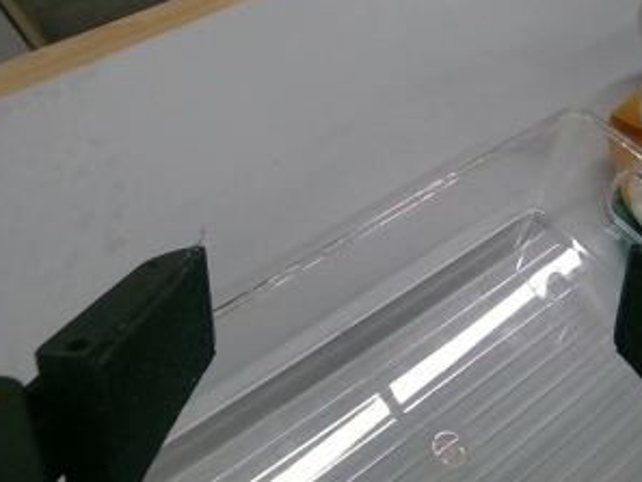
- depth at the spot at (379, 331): 24 centimeters
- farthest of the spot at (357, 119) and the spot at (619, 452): The spot at (357, 119)
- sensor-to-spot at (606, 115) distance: 30 centimeters
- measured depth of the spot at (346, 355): 23 centimeters
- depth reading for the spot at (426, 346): 23 centimeters
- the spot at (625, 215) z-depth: 24 centimeters
